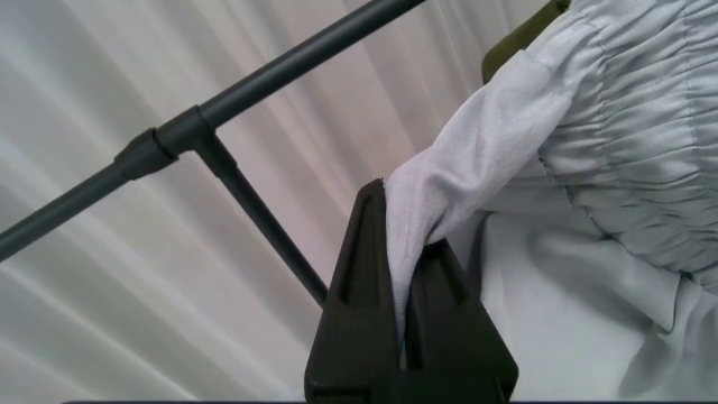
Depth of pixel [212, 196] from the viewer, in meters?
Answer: ~1.008m
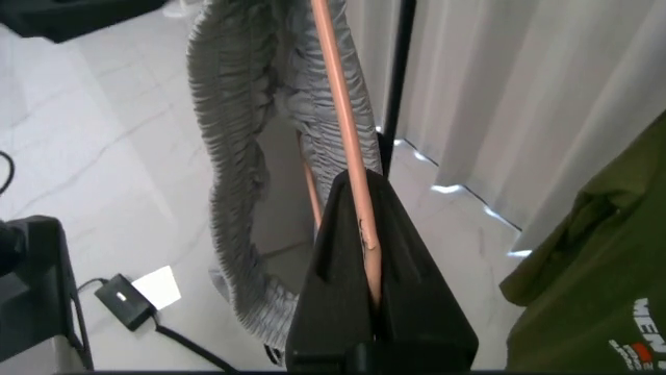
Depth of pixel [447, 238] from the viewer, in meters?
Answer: ~1.305m
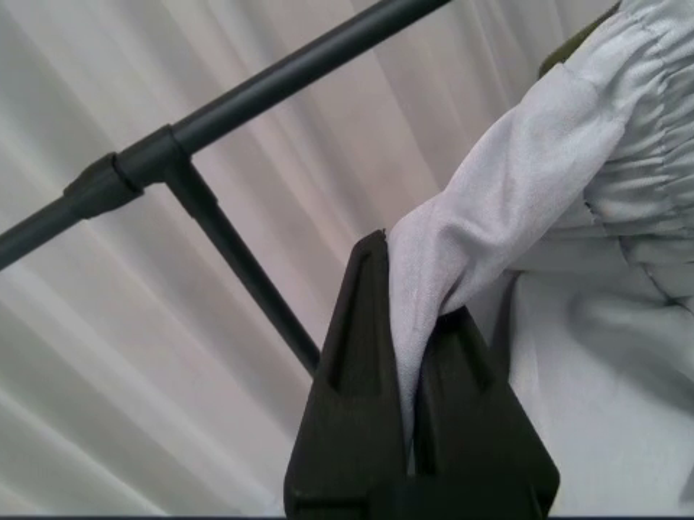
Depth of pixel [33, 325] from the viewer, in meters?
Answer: ~0.981m
